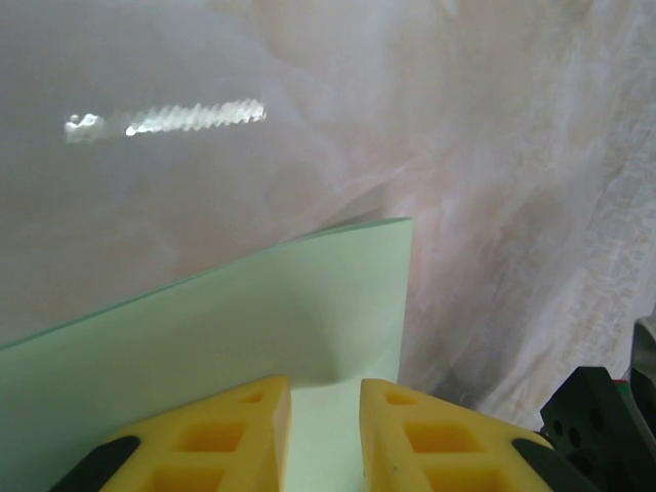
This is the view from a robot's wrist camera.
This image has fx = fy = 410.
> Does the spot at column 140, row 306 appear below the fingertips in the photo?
no
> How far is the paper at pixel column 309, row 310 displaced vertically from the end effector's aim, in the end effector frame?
up: 0.8 inches
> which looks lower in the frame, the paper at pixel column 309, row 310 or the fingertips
the fingertips
